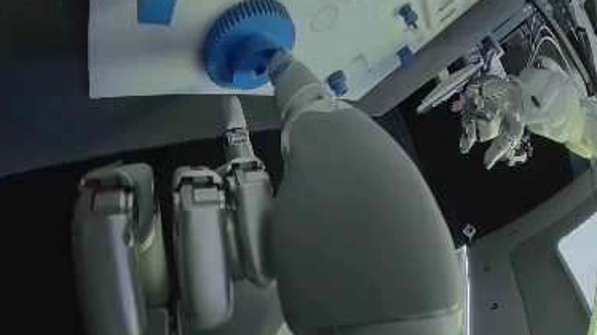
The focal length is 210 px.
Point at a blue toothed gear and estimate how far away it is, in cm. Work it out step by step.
Location: (240, 47)
Opposite edges: (216, 84), (278, 2)
Span in pixels = √((278 − 216)² + (84 − 2)²) = 103 px
Physical span ≈ 5.4 cm
Depth = focal length × physical span ÷ span in pixels = 210 × 5.4 ÷ 103 = 11.0 cm
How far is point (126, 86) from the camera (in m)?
0.109
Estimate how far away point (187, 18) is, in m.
0.096
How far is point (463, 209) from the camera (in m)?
2.115
